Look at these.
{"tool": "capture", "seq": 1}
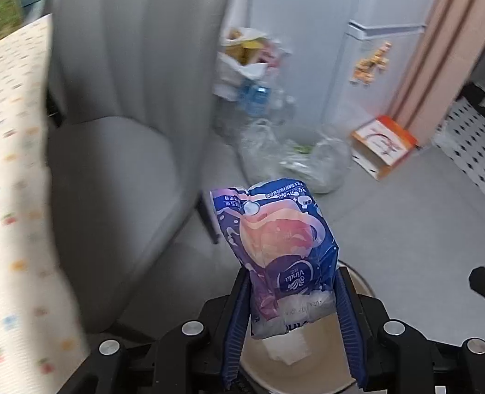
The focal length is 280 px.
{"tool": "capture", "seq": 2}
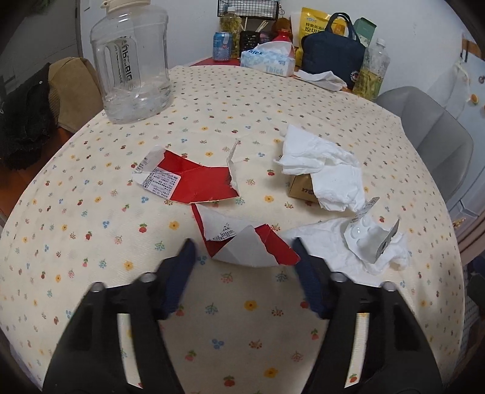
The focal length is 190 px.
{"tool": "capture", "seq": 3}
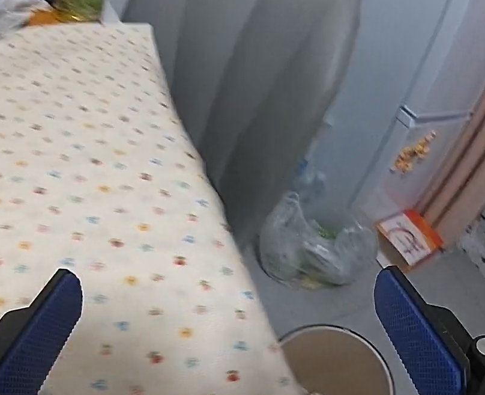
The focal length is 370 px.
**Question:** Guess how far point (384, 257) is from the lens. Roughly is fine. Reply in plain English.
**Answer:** Approximately 130 centimetres.

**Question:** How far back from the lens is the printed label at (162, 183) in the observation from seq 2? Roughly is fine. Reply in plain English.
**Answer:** 16 centimetres.

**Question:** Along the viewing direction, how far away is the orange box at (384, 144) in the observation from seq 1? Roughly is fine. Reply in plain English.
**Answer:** Somewhere near 104 centimetres.

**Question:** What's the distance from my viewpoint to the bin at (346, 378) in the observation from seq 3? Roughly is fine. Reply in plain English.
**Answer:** The bin at (346, 378) in the observation from seq 3 sits about 64 centimetres away.

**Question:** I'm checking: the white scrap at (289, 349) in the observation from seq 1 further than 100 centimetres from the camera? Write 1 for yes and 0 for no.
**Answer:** 0

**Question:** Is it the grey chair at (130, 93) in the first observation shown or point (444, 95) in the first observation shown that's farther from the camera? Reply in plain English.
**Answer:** point (444, 95) in the first observation shown

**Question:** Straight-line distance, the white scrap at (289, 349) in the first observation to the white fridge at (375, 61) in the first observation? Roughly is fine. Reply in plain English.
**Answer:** Around 87 centimetres.

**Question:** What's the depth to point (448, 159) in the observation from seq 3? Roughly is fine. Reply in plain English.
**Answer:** Somewhere near 127 centimetres.

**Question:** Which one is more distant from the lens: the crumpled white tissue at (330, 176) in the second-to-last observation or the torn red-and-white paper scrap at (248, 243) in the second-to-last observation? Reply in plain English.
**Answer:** The more distant is the crumpled white tissue.

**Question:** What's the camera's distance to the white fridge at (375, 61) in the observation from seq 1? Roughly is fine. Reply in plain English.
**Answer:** Maybe 77 centimetres.

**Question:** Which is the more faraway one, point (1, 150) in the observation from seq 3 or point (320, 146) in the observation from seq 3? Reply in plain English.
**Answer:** It would be point (320, 146) in the observation from seq 3.

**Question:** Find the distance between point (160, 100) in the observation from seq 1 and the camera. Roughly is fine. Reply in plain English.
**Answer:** Somewhere near 52 centimetres.

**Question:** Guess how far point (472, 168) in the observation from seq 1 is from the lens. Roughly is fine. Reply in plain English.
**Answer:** The depth is 114 centimetres.

